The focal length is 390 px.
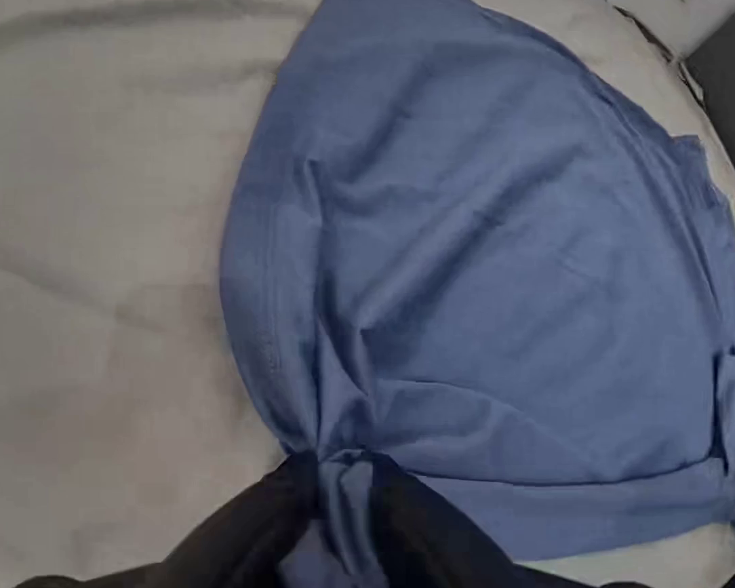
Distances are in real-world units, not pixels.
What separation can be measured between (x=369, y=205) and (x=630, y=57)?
0.824 meters

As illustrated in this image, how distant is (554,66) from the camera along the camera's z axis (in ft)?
1.007

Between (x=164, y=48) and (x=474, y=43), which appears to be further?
(x=474, y=43)

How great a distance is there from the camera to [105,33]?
0.545 ft

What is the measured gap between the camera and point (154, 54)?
0.575 feet

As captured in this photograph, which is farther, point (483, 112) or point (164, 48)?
point (483, 112)

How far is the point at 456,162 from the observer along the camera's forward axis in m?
0.215

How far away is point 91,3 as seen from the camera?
0.540 feet

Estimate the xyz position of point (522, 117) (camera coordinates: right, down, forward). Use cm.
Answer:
(11.6, -12.9, 25.2)

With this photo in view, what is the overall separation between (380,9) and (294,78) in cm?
12.1

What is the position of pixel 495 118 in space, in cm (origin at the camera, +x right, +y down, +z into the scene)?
(9.0, -12.1, 24.1)

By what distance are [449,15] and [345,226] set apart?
0.245 meters

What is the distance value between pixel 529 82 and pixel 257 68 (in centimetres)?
22.3

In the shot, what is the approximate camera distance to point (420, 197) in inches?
7.80

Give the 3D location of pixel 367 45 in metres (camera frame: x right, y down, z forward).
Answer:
(0.002, -0.167, 0.226)

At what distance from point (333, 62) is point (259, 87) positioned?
0.167 feet

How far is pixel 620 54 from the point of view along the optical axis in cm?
55.1

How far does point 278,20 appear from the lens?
216 mm

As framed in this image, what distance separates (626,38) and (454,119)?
2.915ft

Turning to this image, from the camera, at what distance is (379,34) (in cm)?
23.5

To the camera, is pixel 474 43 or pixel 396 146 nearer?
pixel 396 146
